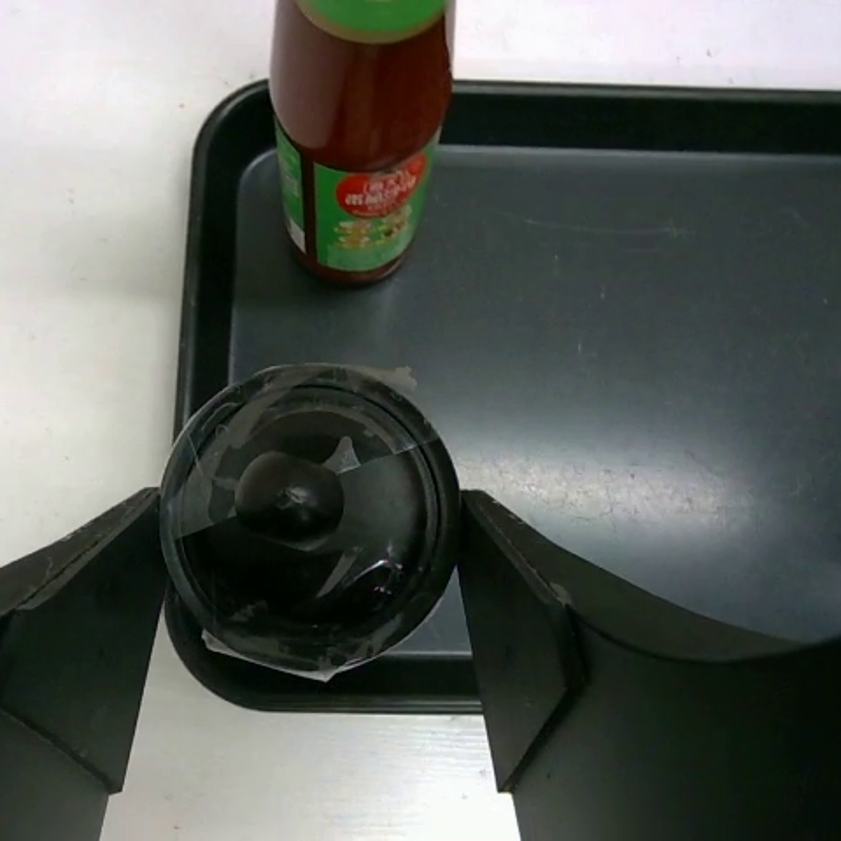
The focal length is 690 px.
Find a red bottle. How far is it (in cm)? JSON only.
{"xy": [360, 79], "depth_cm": 16.9}
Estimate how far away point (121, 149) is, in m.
0.294
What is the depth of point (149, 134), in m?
0.295
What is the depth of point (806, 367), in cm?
27.8
